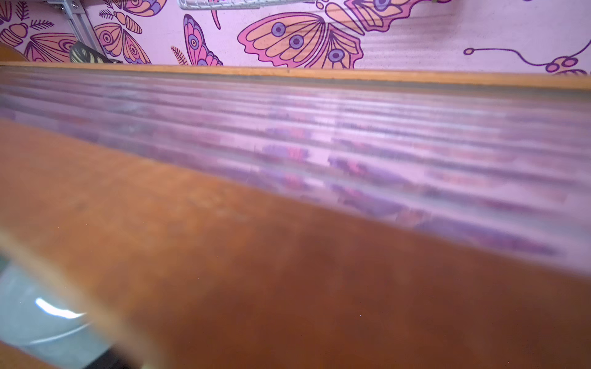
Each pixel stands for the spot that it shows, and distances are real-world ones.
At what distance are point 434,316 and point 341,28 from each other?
1.171 ft

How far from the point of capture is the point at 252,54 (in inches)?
15.42

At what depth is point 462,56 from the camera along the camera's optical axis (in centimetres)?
27.3

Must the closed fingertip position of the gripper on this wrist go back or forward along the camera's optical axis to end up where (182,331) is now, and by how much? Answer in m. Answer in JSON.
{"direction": "back", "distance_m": 0.032}

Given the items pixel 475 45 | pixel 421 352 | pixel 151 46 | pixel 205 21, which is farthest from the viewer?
pixel 151 46

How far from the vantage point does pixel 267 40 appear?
368 mm

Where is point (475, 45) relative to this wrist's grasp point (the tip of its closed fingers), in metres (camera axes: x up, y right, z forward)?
(0.210, 0.234, 0.166)

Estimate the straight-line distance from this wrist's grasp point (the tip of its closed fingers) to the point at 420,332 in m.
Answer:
0.052

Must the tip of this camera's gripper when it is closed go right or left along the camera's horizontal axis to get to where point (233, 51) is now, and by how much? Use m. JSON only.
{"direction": "left", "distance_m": 0.110}

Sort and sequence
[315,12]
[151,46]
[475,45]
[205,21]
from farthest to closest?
[151,46], [205,21], [315,12], [475,45]

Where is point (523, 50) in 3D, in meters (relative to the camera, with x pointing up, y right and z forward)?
(0.145, 0.278, 0.247)

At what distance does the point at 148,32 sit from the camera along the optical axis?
46.0 cm

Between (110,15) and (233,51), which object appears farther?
(110,15)

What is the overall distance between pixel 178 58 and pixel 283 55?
26.1 cm

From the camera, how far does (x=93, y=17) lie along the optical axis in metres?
0.502

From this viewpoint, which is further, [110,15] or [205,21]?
[110,15]

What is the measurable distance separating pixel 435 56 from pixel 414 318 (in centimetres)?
33.8

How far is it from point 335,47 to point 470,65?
185 mm

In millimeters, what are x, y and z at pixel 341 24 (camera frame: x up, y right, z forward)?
(219, 77, 310)

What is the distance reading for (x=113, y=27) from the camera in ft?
1.617

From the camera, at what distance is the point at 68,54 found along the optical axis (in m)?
0.509

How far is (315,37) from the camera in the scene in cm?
33.4

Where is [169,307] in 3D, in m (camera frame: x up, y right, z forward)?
(-0.039, -0.040, 0.069)

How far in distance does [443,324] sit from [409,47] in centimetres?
33.7

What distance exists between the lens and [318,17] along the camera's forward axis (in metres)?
0.318

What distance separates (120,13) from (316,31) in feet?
1.516

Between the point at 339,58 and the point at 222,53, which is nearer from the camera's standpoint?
the point at 339,58
